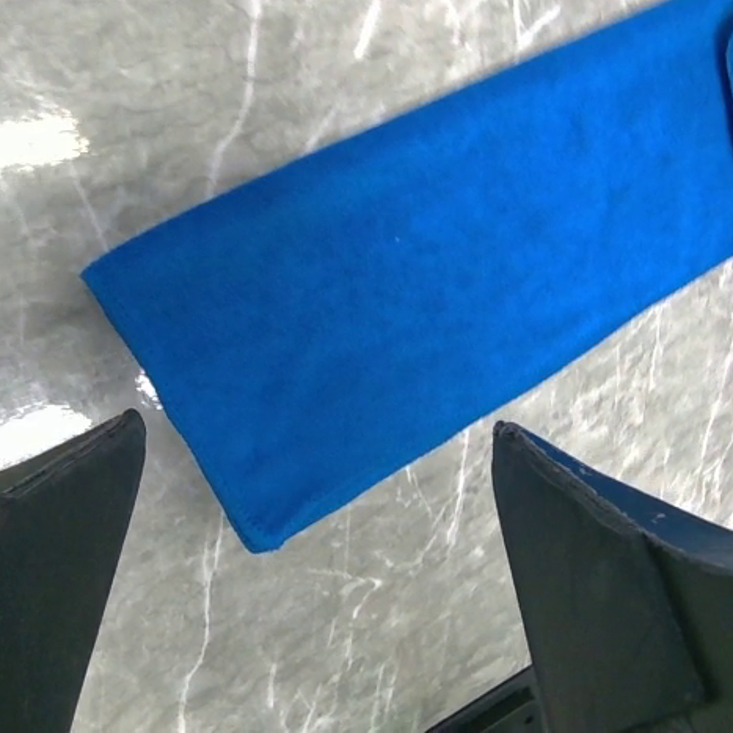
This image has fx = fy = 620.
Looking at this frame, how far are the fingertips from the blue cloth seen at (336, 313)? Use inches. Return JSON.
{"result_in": 4.9}
